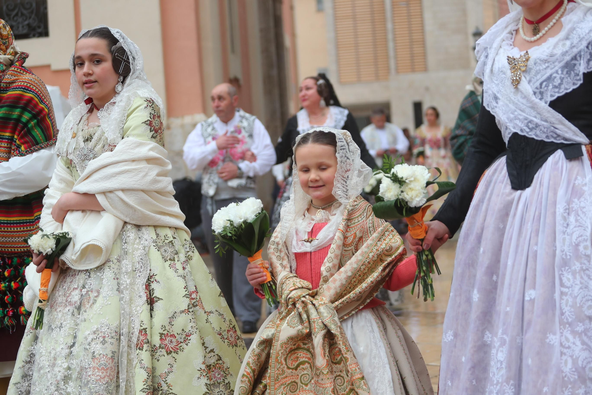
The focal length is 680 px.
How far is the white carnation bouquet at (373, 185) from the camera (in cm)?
423.8
